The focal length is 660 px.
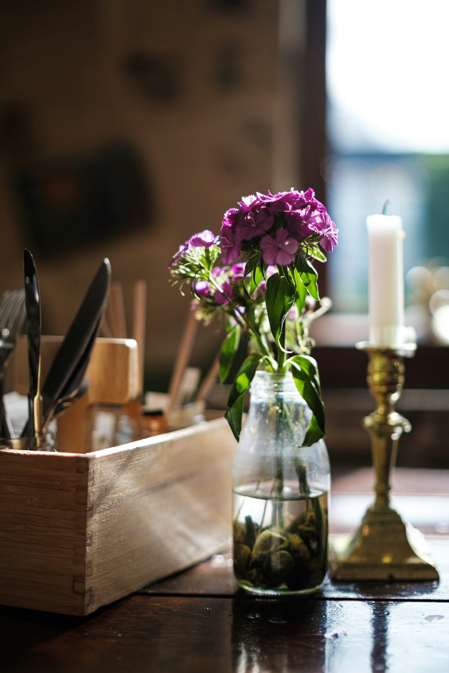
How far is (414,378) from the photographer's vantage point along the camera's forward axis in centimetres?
169

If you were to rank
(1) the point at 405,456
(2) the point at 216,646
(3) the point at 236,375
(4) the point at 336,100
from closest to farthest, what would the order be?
1. (2) the point at 216,646
2. (3) the point at 236,375
3. (1) the point at 405,456
4. (4) the point at 336,100

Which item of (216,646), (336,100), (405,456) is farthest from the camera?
(336,100)

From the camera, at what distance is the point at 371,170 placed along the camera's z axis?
1.92 metres

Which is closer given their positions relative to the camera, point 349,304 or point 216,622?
point 216,622

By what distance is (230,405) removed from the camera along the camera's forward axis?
562 millimetres

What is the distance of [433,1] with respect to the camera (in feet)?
6.09

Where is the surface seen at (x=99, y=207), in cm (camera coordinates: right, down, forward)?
(-34, -35, 179)

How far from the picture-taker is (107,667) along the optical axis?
0.45 meters

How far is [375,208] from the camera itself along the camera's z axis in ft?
6.39

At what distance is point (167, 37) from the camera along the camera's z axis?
1.73 meters

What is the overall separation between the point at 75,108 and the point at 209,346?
0.74 meters

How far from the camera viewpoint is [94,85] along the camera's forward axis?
1.78 m

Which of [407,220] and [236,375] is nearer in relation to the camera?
[236,375]

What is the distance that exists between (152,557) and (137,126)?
1389mm

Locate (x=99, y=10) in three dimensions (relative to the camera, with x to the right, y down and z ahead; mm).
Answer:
(-330, -862, 1753)

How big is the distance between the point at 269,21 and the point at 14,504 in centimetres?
151

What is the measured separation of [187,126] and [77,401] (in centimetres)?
122

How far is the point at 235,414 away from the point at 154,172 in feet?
4.31

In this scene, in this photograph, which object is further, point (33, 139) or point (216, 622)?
point (33, 139)

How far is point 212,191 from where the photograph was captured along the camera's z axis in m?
1.73

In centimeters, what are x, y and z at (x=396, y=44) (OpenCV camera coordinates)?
(48, -82, 187)

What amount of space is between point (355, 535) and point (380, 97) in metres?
1.55
